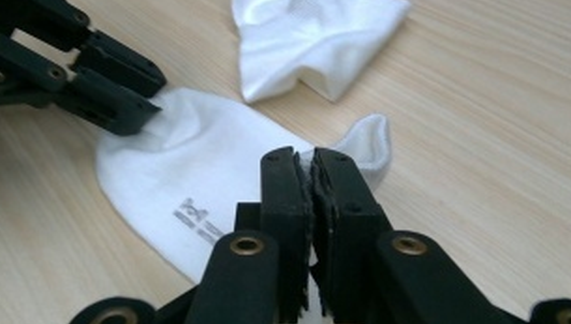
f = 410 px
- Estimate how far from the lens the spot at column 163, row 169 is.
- 18.6 centimeters
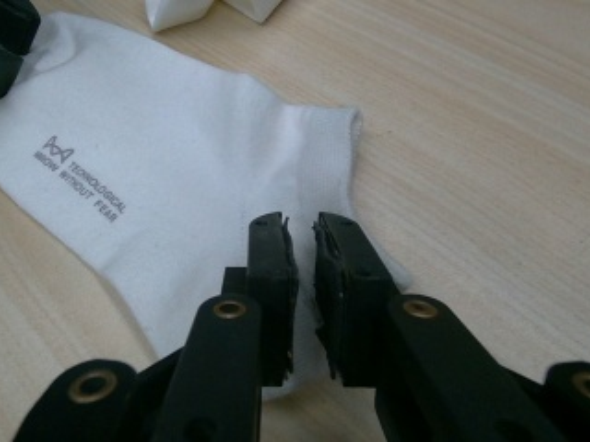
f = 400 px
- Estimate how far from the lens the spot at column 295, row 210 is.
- 10.5 centimeters
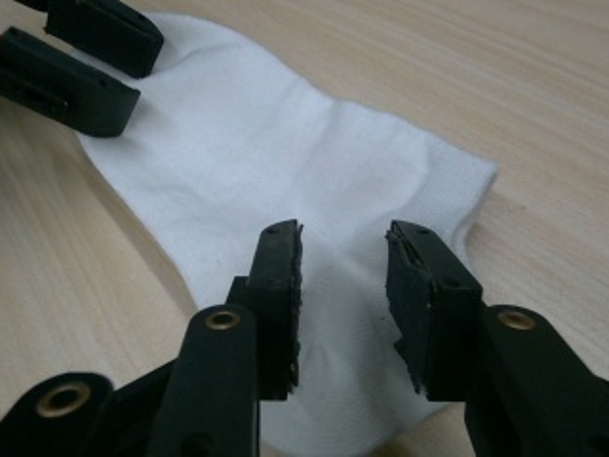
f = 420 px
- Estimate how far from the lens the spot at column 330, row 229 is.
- 11.0 centimeters
